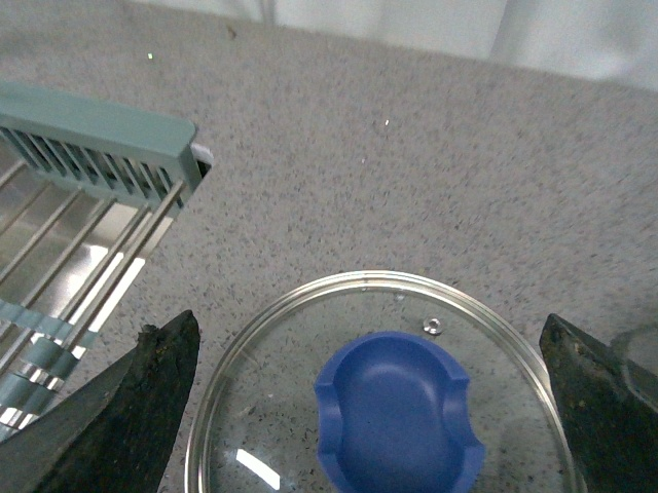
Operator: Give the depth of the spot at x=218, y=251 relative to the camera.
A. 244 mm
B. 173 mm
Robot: A
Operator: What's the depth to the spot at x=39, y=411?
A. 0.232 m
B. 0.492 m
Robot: A
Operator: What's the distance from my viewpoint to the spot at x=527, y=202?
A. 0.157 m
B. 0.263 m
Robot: B
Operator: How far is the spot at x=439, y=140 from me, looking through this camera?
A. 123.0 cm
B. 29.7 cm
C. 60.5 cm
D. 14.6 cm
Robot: B
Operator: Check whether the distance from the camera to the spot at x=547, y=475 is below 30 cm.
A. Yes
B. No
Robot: A
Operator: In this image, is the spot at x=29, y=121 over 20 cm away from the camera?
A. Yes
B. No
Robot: A
